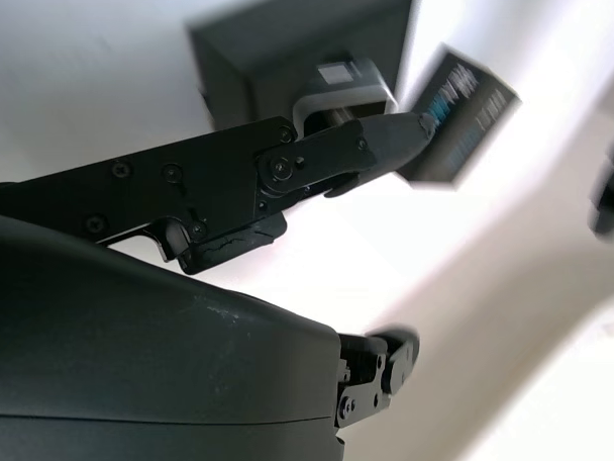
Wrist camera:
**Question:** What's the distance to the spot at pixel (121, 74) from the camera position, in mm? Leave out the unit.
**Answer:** 145

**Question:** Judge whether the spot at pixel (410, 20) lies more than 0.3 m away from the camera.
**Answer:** no

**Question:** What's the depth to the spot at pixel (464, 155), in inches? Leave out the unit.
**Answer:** 12.6

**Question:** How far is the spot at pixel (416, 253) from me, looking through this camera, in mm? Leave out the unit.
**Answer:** 603

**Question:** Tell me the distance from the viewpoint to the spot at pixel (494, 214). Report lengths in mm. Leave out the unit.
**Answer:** 815

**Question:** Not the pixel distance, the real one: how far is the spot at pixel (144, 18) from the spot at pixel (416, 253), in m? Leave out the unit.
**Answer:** 0.528

